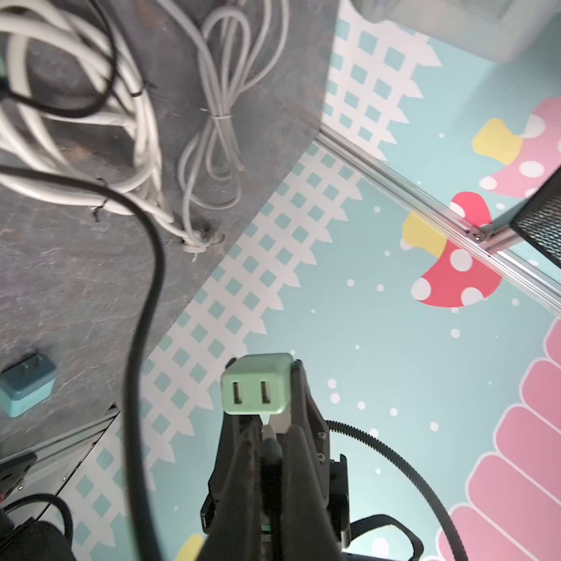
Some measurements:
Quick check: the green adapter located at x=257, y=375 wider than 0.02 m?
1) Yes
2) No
1

